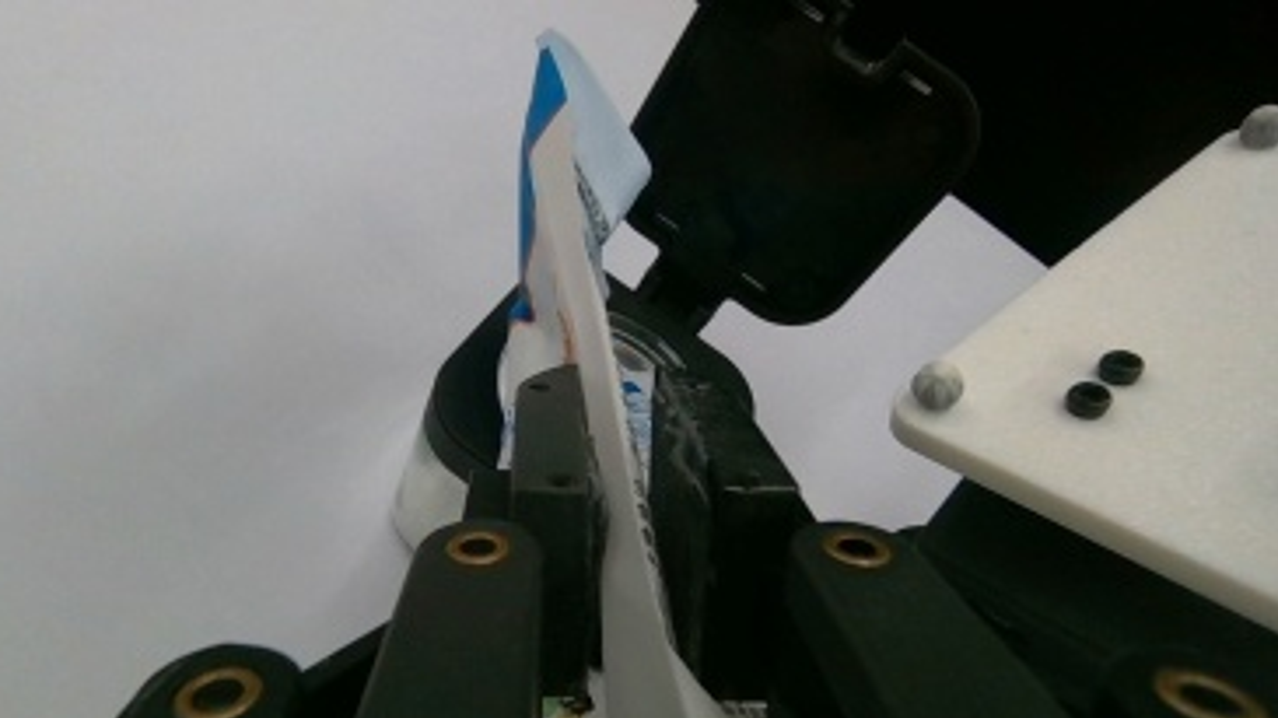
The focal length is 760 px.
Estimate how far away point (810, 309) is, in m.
0.21
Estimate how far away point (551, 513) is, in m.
0.08
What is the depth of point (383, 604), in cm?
23.4
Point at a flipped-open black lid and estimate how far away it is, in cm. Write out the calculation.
Location: (807, 131)
Opposite edges: (666, 68), (882, 258)
Size in the image = √((882 − 666)² + (258 − 68)²) = 288 px
Actual size ≈ 7.2 cm
Distance = focal length × actual size ÷ size in the image = 760 × 7.2 ÷ 288 = 19.0 cm
